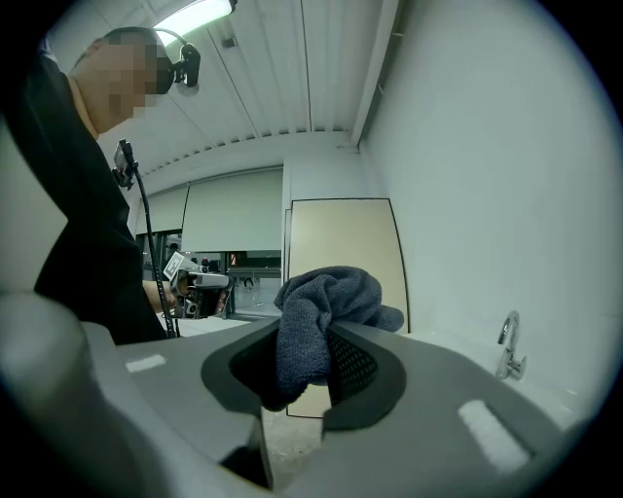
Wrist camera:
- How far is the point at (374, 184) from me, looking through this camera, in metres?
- 1.52m.
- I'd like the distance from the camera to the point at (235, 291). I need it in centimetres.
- 212cm.
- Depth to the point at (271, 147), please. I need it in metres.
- 1.83m.
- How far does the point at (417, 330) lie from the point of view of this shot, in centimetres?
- 83cm.
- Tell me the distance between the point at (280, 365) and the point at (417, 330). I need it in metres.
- 1.24m.
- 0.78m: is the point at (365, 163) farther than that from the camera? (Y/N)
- Y.
